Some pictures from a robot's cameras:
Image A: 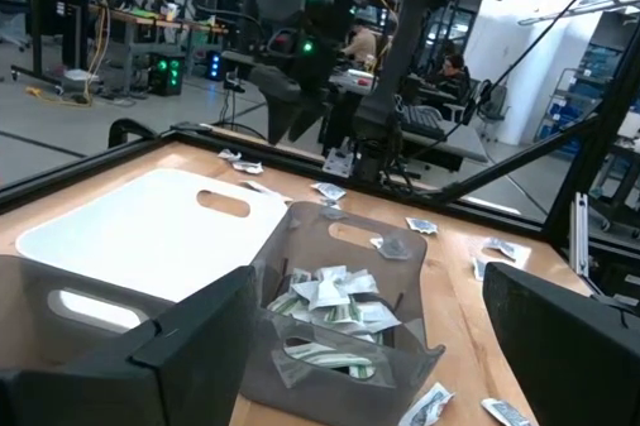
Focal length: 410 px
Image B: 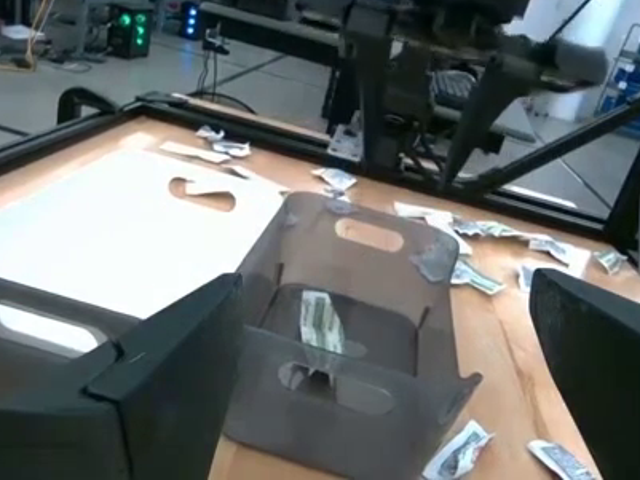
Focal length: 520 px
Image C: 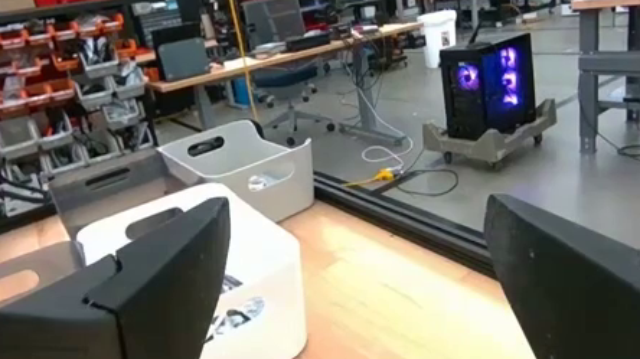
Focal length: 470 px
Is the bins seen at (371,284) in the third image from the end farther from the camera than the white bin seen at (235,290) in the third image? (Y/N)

Y

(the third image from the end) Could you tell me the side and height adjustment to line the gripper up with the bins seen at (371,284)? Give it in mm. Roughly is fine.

28 mm right, then 146 mm down

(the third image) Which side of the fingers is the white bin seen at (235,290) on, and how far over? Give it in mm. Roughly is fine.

60 mm left

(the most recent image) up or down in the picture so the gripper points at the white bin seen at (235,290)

Down

